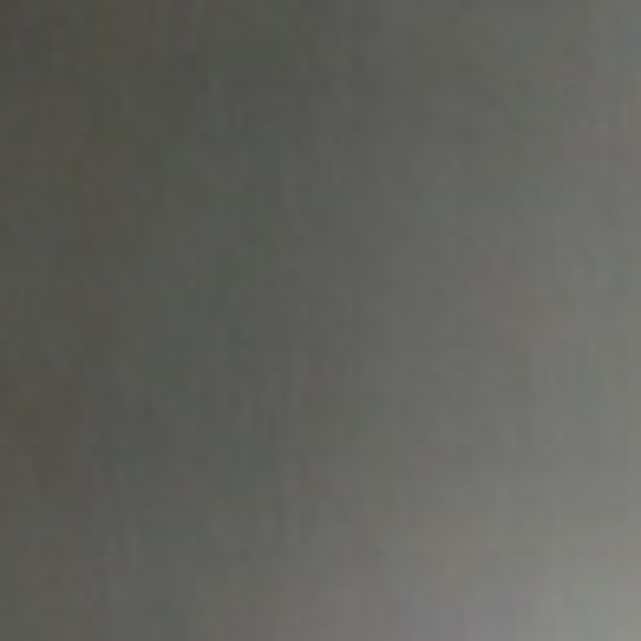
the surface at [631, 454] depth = 13.1 centimeters.
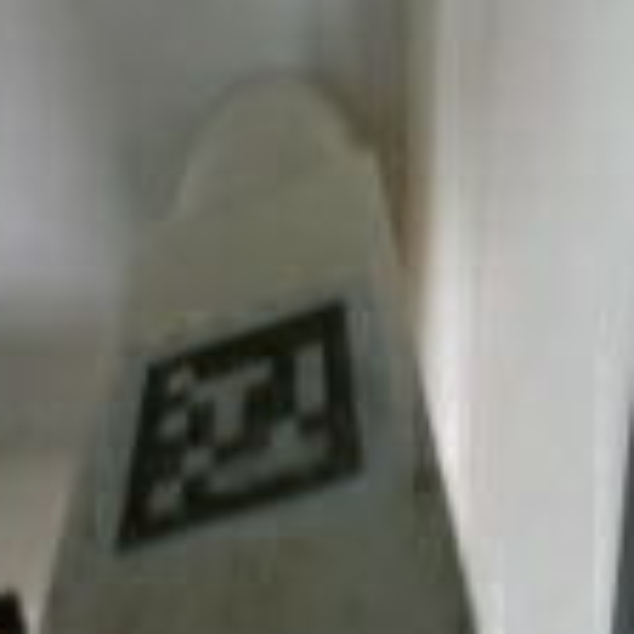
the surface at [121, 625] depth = 6.7 centimeters.
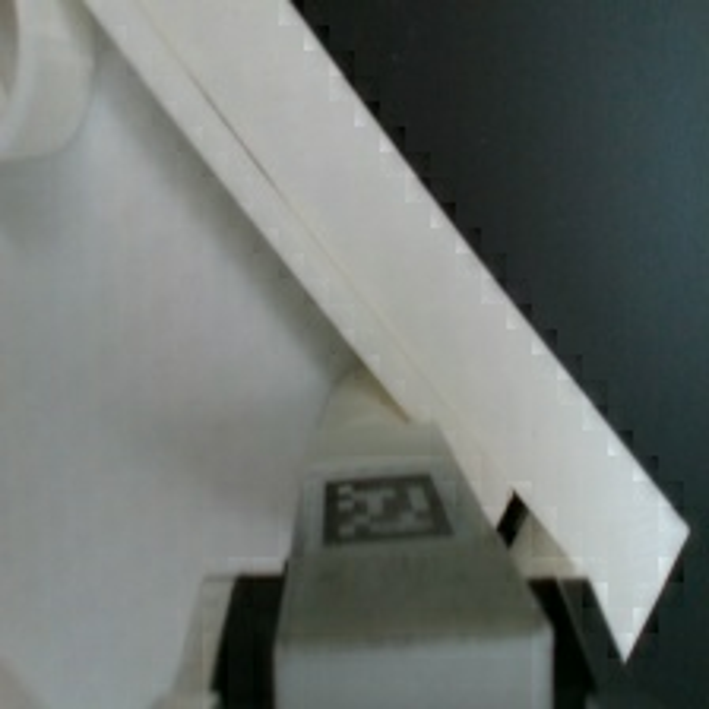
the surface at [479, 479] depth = 12.3 centimeters.
